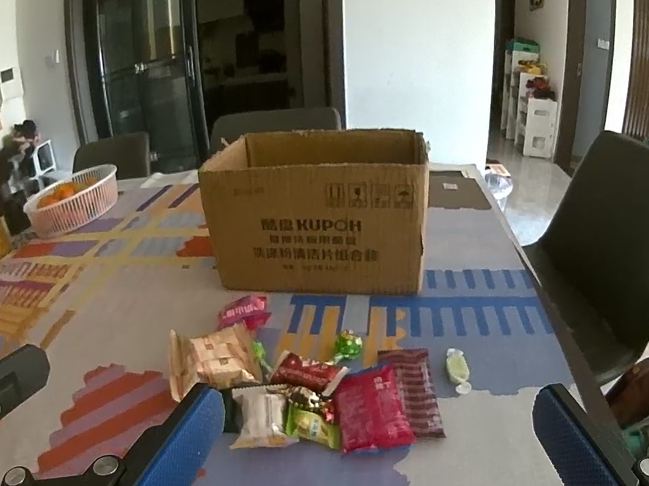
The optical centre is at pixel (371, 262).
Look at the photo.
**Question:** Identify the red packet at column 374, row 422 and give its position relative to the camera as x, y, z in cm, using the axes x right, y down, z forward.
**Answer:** (-0.3, 10.8, 26.0)

